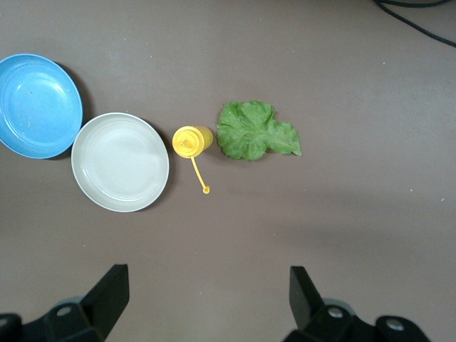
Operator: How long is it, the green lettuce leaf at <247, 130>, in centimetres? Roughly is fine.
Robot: About 15 centimetres
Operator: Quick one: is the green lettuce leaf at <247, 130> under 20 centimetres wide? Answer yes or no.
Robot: Yes
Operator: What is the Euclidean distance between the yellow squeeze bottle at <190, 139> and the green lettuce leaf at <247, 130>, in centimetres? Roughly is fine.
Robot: About 16 centimetres
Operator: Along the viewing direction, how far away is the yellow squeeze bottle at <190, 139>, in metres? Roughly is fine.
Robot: About 0.39 metres
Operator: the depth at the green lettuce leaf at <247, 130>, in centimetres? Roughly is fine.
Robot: About 52 centimetres
